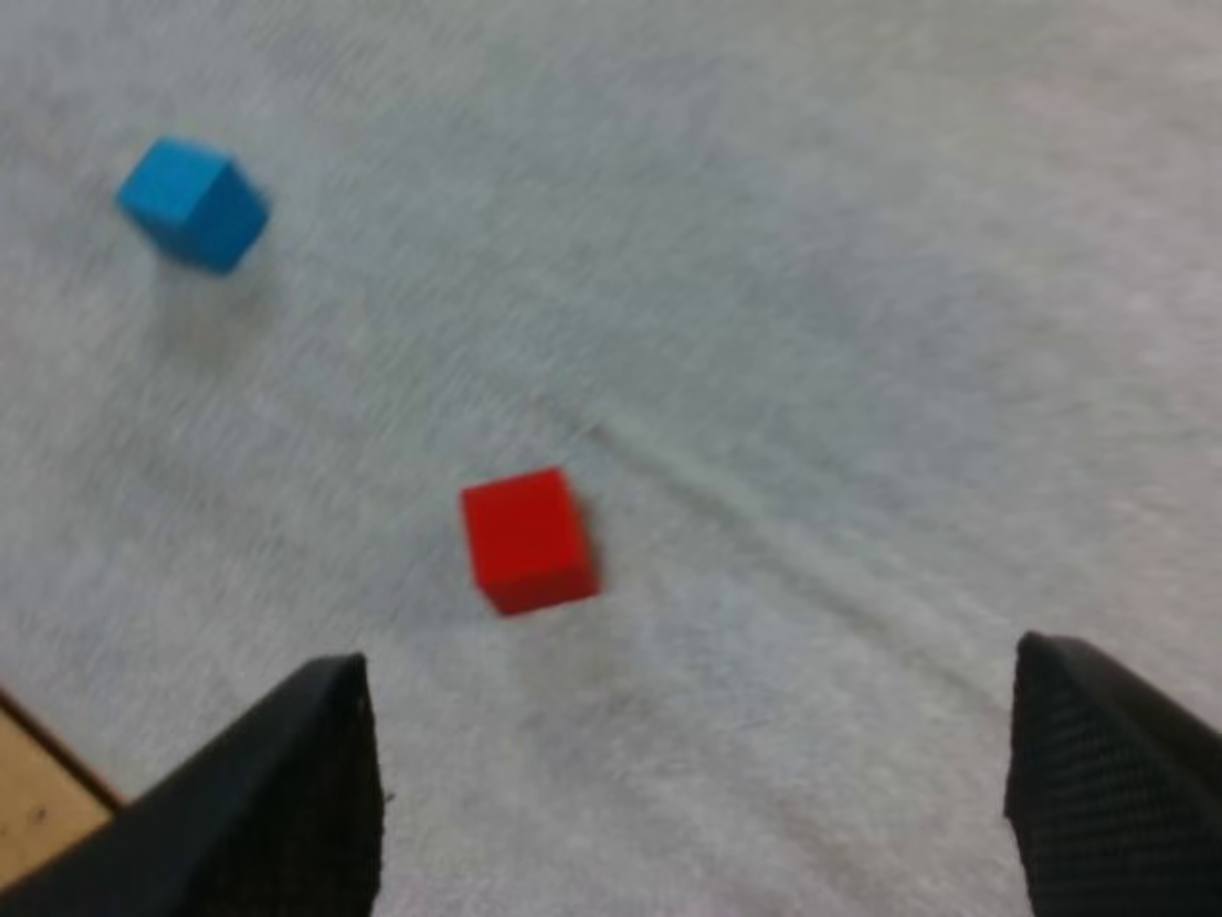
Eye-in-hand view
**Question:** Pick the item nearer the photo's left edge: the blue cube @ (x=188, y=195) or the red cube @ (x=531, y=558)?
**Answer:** the blue cube

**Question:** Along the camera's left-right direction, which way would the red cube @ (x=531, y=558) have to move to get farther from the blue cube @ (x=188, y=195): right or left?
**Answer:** right

